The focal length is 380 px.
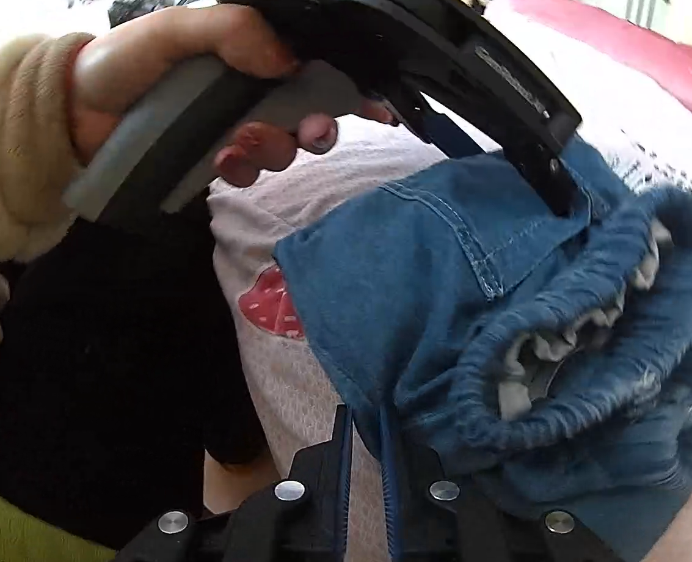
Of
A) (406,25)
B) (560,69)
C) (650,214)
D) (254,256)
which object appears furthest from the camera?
(560,69)

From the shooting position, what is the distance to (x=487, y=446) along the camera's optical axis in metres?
0.097

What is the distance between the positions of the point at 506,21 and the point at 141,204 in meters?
1.009

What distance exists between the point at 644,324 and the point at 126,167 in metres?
0.192

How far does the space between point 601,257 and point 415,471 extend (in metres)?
0.092

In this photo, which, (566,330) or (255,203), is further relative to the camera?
(255,203)

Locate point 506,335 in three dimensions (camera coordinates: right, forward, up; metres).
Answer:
(0.046, 0.100, -0.015)

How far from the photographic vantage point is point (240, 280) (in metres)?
0.202

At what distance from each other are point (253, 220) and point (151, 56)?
12.7 centimetres

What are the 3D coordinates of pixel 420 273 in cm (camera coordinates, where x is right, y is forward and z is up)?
(2.6, 13.1, 0.3)

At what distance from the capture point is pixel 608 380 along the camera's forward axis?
0.304 ft

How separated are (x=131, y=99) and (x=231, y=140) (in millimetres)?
43

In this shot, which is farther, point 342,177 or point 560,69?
point 560,69

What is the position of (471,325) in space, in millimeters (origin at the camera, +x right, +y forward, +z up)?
(41, 117, -14)

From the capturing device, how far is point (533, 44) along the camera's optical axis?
55.8 cm

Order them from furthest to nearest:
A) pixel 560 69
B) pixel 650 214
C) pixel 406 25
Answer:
pixel 560 69
pixel 650 214
pixel 406 25

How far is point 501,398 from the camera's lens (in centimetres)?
10.3

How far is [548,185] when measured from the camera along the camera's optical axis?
125 mm

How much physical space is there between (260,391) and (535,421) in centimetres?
12.0

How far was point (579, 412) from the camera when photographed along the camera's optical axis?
0.090 meters

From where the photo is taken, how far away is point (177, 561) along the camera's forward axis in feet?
0.164

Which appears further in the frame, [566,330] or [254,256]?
[254,256]

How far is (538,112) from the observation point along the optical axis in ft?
0.318
